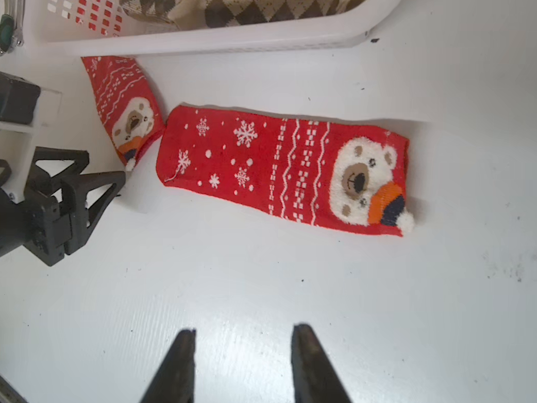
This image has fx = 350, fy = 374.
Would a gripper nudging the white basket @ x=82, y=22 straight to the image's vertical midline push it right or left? right
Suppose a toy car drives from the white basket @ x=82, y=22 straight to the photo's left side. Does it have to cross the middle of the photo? no
